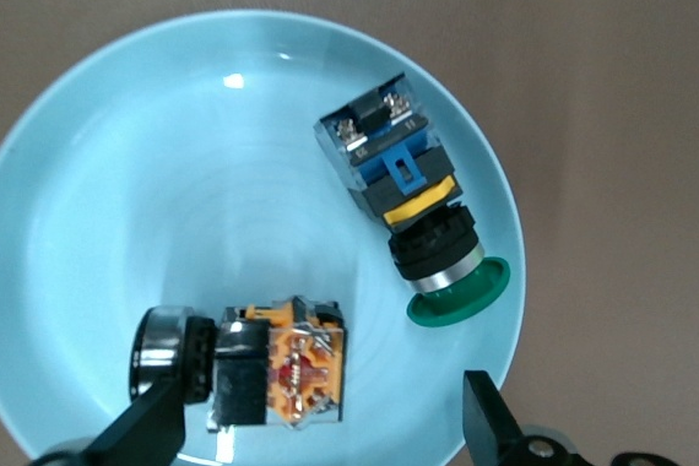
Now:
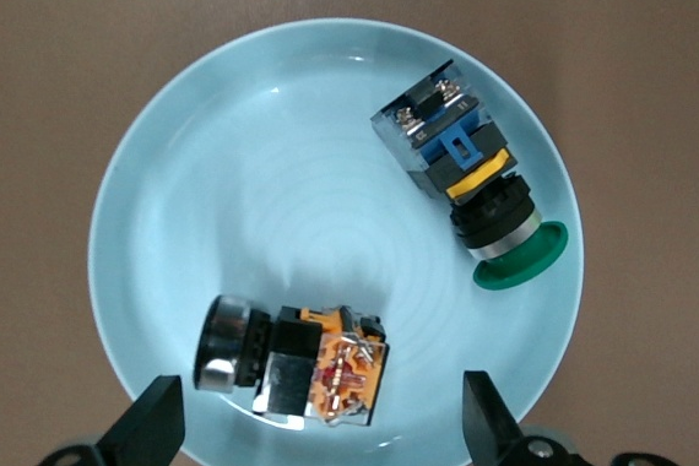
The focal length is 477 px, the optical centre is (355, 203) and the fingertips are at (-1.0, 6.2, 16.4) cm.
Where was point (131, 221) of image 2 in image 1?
[28, 214]
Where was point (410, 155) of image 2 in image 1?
[348, 172]
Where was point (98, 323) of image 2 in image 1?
out of view
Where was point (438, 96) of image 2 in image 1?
[384, 111]
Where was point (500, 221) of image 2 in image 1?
[440, 253]
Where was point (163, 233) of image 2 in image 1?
[65, 232]
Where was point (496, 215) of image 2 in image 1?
[435, 246]
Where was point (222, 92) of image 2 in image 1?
[150, 78]
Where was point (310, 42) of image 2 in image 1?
[254, 35]
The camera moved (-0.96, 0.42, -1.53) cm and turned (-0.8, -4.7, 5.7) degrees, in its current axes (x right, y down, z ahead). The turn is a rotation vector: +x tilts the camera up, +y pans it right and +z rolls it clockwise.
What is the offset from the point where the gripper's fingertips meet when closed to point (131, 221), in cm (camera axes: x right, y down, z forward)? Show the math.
In image 1: (28, 214)
Lens distortion: small
Corrected for the turn = (28, 214) rotated by (0.8, 4.7, -5.7) degrees = (85, 236)
Parallax in x = 85 − 131 = -46 px
Pixels from centre = 85 − 355 = -270 px
Depth = (focal length × move right − pixels from centre × move ahead) ÷ parallax = (477 × (-0.96) − (-270) × (-1.53)) ÷ (-46) = (-457.92 − 413.1) ÷ (-46) = -871.02 ÷ (-46) = 18.9 cm
Right of the camera = (x − centre x) × depth ÷ focal length = (131 − 355) × 18.9 ÷ 477 = -8.9 cm
Down from the camera = (y − centre y) × depth ÷ focal length = (221 − 203) × 18.9 ÷ 477 = 0.7 cm
From the fingertips = (right, down, depth) − fingertips = (-8.9, 0.7, 18.9) − (-1.0, 6.2, 16.4) = (-7.9, -5.5, 2.5) cm
Between the fingers? no
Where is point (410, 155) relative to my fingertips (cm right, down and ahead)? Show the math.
In image 1: (348, 172)
Lens distortion: small
Corrected for the turn = (348, 172) rotated by (0.8, 4.7, -5.7) degrees = (384, 164)
Parallax in x = 384 − 410 = -26 px
Pixels from centre = 384 − 355 = 29 px
Depth = (focal length × move right − pixels from centre × move ahead) ÷ parallax = (477 × (-0.96) − 29 × (-1.53)) ÷ (-26) = (-457.92 − (-44.37)) ÷ (-26) = -413.55 ÷ (-26) = 15.9 cm
Right of the camera = (x − centre x) × depth ÷ focal length = (410 − 355) × 15.9 ÷ 477 = 1.8 cm
Down from the camera = (y − centre y) × depth ÷ focal length = (155 − 203) × 15.9 ÷ 477 = -1.6 cm
From the fingertips = (right, down, depth) − fingertips = (1.8, -1.6, 15.9) − (-1.0, 6.2, 16.4) = (2.8, -7.8, -0.5) cm
Between the fingers? no
